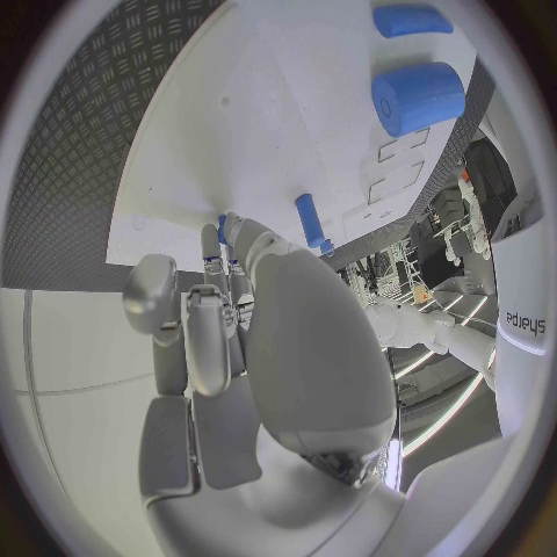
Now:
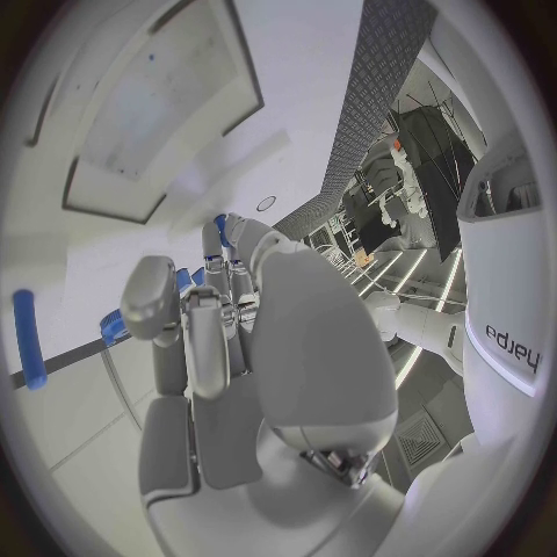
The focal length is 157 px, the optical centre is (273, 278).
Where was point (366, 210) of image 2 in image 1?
[430, 242]
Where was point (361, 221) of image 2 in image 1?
[424, 252]
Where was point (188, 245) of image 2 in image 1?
[347, 220]
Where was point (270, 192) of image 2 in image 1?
[391, 205]
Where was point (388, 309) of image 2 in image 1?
[445, 323]
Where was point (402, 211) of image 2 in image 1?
[466, 249]
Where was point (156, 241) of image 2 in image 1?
[344, 210]
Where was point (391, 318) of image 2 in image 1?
[447, 332]
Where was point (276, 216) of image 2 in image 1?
[382, 222]
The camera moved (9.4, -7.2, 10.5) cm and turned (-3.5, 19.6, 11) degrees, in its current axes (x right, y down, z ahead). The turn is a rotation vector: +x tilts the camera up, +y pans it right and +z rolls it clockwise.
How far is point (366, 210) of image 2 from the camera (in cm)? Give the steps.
Match in image 1: (430, 242)
Lens distortion: too large to triangulate
Depth by eye: about 223.5 cm
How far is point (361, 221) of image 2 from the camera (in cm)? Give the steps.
Match in image 1: (424, 252)
Lens distortion: too large to triangulate
Depth by eye: about 234.6 cm
